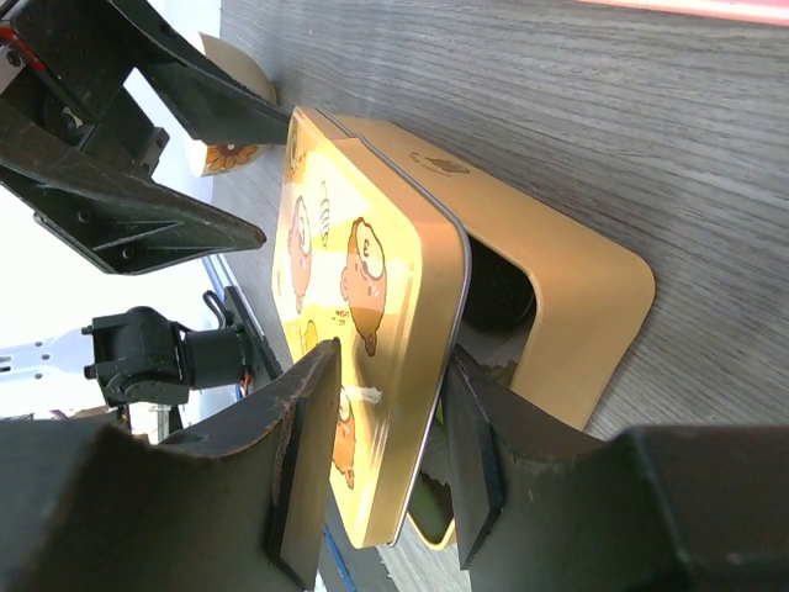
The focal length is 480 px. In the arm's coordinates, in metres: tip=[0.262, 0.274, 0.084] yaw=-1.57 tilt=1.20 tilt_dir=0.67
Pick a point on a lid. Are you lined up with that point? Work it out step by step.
Lid: pixel (369, 308)
Spot straight below the gripper: (387, 353)
Offset right in the picture ≈ 0.002 m
Offset up in the picture ≈ 0.014 m
Picture right, in the arm's axes = (cos(yaw), sin(yaw)) = (cos(-1.57), sin(-1.57)) = (0.001, -1.000)
Picture up, in the arm's axes = (-sin(yaw), cos(yaw)) = (1.000, 0.001)
Move = offset right · picture right + offset up · picture up = 0.002 · (0.001, -1.000) + 0.014 · (1.000, 0.001) = (0.014, -0.002) m
New position = tip + move = (0.262, 0.274) + (0.014, -0.002) = (0.276, 0.272) m
Distance to move = √(0.014² + (-0.002)²) = 0.014 m
Lined up (within 0.02 m)? 0.014 < 0.02, so yes
